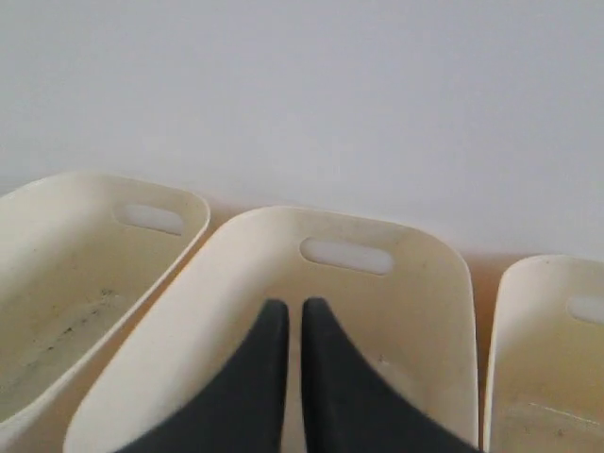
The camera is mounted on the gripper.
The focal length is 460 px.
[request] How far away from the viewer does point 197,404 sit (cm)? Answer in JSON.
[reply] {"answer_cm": 7}
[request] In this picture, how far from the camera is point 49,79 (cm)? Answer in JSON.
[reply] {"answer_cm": 41}
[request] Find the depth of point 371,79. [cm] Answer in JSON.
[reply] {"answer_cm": 30}
